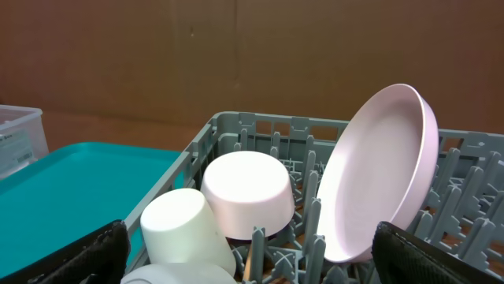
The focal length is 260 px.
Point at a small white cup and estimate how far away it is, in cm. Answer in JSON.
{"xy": [184, 239], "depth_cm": 20.2}
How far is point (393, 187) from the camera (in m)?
0.23
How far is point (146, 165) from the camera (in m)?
0.49
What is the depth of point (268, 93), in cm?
59.6
